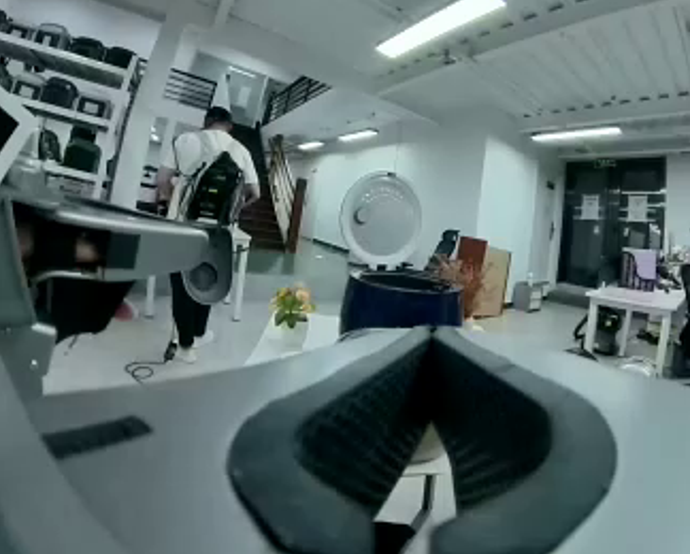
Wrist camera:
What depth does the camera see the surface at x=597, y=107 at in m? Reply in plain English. The surface at x=597, y=107 sits about 2.71 metres away.
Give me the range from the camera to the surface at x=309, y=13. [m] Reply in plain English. That's 2.37 metres.
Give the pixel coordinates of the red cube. The camera can't see the red cube from here.
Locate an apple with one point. The camera can't see the apple from here.
